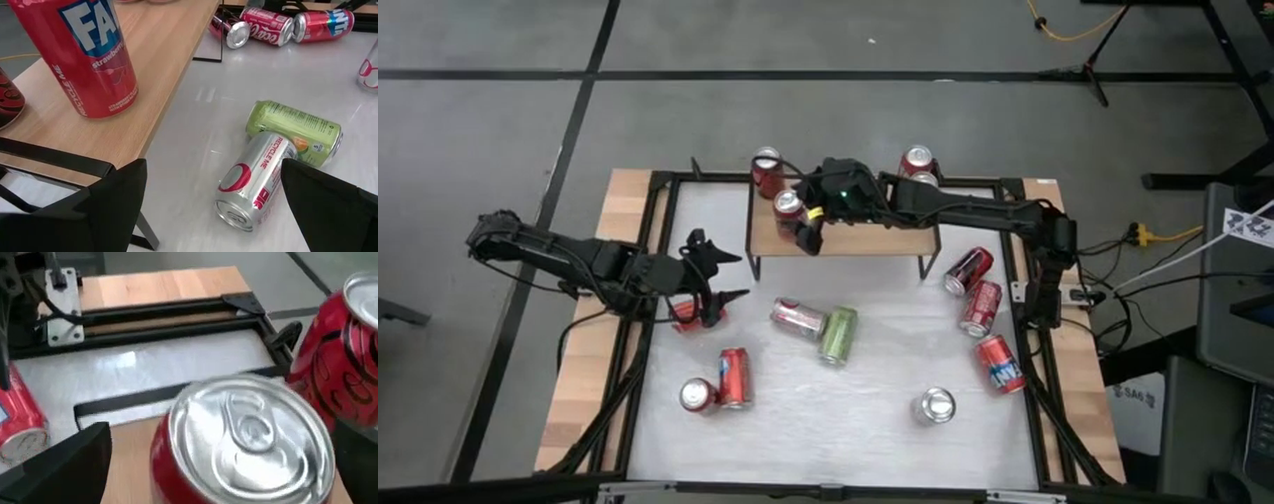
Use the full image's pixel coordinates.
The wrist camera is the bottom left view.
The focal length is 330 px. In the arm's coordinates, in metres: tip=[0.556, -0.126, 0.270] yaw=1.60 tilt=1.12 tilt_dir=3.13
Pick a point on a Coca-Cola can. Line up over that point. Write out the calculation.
Coca-Cola can: pixel (377, 345)
Going straight down, the gripper lands at: (220, 441)
Error right in the image ≈ 0.078 m
Error up in the image ≈ 0.057 m
Image right, in the arm's axes = (cos(yaw), sin(yaw)) = (cos(1.60), sin(1.60)) = (-0.029, 1.000)
Image up, in the arm's axes = (-sin(yaw), cos(yaw)) = (-1.000, -0.029)
Move = error right × image right + error up × image up = 0.078 × (-0.029, 1.000) + 0.057 × (-1.000, -0.029) = (-0.059, 0.076) m
New position = tip + move = (0.556, -0.126) + (-0.059, 0.076) = (0.497, -0.050) m
Length of the move = √((-0.059)² + 0.076²) = 0.096 m
Lined up before the move (within 0.02 m)? 0.096 ≥ 0.02, so no
